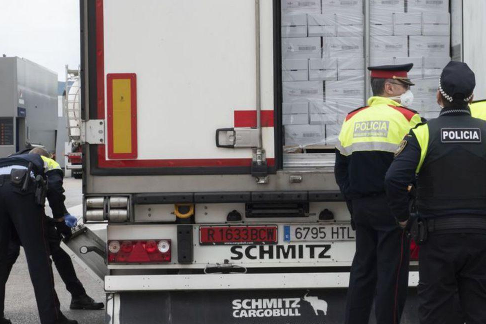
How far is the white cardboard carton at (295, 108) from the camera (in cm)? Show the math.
Opposite edges: (282, 108), (308, 107)
Physical span ≈ 17.9 cm
Apparent span = √((308 − 282)² + (108 − 107)²) = 26 px
Focal length ≈ 1830 px
Depth = focal length × physical span / apparent span = 1830 × 17.9 / 26 = 1259.9 cm
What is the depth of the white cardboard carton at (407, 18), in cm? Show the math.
Opposite edges: (393, 18), (421, 18)
Physical span ≈ 20.4 cm
Apparent span = 421 − 393 = 28 px
Depth = focal length × physical span / apparent span = 1830 × 20.4 / 28 = 1333.3 cm
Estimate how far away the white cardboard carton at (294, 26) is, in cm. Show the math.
Opposite edges: (281, 25), (307, 25)
Physical span ≈ 18.0 cm
Apparent span = 307 − 281 = 26 px
Depth = focal length × physical span / apparent span = 1830 × 18.0 / 26 = 1266.9 cm
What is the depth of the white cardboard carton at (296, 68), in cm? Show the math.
Opposite edges: (282, 70), (307, 70)
Physical span ≈ 18.1 cm
Apparent span = 307 − 282 = 25 px
Depth = focal length × physical span / apparent span = 1830 × 18.1 / 25 = 1324.9 cm
